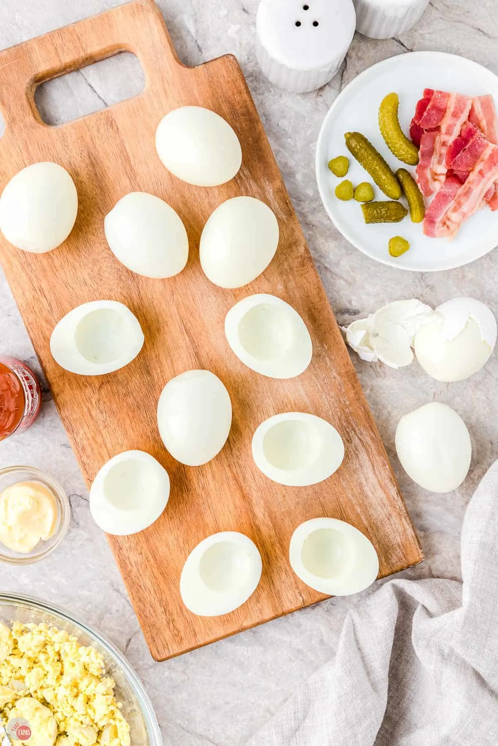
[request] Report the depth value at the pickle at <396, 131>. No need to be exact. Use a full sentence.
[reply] From the lens, the pickle at <396, 131> is about 20 inches away.
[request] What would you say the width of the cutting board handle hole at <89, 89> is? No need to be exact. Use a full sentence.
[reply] The cutting board handle hole at <89, 89> measures 1 inch across.
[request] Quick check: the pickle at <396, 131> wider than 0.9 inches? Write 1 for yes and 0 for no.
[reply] 0
